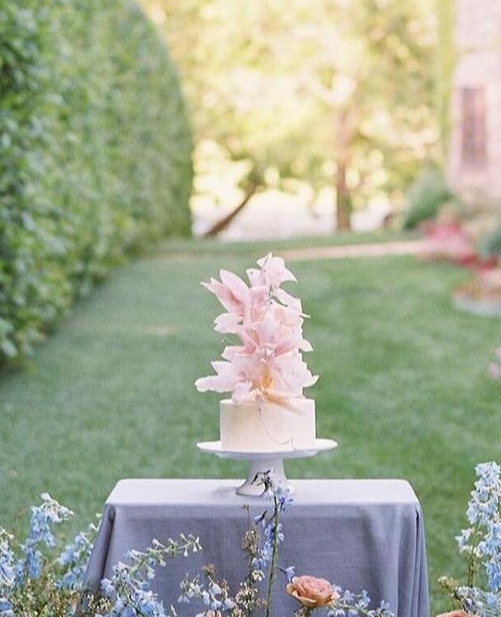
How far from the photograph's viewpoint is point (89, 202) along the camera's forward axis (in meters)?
15.2

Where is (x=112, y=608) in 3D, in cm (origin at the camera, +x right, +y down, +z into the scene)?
(-42, 90, 437)

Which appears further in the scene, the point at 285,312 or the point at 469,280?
the point at 469,280

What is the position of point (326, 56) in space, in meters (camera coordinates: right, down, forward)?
(1.94, -6.41, 35.62)

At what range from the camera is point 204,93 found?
1507 inches

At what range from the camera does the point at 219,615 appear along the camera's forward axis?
4262 mm

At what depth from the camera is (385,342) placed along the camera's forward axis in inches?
523

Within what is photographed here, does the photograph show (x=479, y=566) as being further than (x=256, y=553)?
Yes

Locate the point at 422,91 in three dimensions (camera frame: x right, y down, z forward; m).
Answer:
(4.48, -5.62, 36.39)

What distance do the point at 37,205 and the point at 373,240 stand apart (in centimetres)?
1739

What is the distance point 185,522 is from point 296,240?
24.4 metres

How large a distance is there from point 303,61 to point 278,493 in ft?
106

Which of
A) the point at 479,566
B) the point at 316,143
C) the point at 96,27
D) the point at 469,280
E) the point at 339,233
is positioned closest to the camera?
the point at 479,566

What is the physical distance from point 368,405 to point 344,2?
87.1 feet

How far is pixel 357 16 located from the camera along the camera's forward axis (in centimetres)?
3530

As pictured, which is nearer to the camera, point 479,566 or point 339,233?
point 479,566

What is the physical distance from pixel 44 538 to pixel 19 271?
6.59 meters

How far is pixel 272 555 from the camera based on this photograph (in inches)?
170

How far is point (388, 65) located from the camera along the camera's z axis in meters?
36.3

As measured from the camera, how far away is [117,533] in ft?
14.8

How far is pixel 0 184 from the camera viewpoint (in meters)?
10.6

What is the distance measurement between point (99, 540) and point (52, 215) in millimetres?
8750

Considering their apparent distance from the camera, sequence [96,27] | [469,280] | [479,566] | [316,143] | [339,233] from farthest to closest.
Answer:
[316,143] → [339,233] → [469,280] → [96,27] → [479,566]
